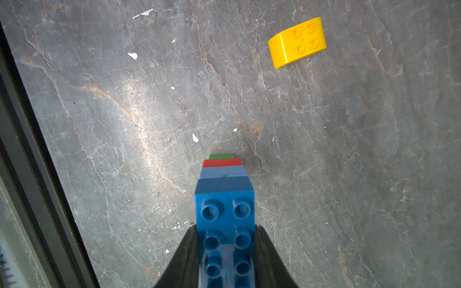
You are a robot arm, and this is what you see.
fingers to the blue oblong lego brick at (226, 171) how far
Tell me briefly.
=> The blue oblong lego brick at (226, 171) lies roughly 36 millimetres from the fingertips.
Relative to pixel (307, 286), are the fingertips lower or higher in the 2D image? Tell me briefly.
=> In the 2D image, the fingertips appear higher than pixel (307, 286).
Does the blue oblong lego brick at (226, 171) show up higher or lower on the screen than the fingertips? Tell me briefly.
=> The blue oblong lego brick at (226, 171) is higher in the photo.
